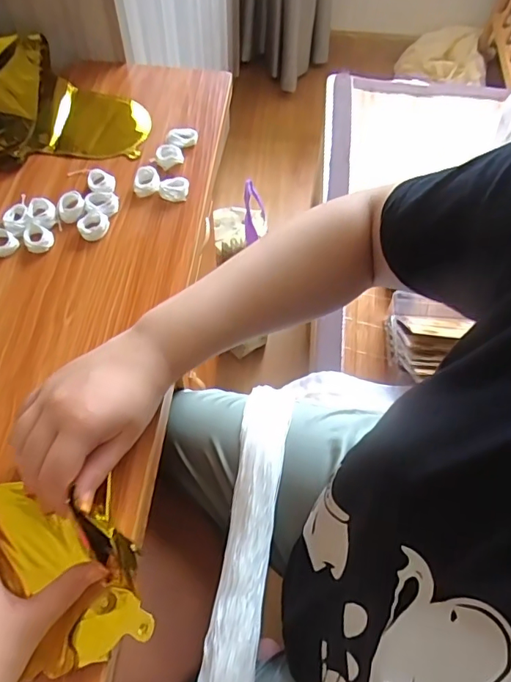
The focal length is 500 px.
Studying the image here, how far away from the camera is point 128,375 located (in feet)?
1.151

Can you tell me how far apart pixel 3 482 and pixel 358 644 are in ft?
0.923

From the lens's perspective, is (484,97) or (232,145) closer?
(484,97)

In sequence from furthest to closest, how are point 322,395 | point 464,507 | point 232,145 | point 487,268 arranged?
point 232,145 > point 322,395 > point 487,268 > point 464,507

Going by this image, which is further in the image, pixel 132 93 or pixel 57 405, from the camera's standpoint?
pixel 132 93

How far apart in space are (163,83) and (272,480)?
0.494 m

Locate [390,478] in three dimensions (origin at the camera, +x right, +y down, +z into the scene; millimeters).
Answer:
(85, 88, 315)

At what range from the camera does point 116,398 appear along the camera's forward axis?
0.339 meters

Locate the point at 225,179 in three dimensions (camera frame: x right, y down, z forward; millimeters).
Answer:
(-92, -480, 1491)

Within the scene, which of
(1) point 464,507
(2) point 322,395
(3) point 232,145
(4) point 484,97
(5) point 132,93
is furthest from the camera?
(3) point 232,145

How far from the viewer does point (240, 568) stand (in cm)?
53.2

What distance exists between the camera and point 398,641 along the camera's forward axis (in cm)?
28.4

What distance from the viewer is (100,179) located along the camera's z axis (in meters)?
0.522

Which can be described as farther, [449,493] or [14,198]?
[14,198]

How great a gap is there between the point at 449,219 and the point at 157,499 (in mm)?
461

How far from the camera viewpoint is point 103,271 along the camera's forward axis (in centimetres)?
46.7

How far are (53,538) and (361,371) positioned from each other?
0.577 meters

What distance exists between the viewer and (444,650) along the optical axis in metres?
0.249

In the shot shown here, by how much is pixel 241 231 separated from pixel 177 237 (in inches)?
29.59

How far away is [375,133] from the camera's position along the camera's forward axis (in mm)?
1210

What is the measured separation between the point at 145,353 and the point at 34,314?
0.480ft

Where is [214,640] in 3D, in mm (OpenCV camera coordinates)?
(-43, 311, 504)

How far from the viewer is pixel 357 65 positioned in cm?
194.6
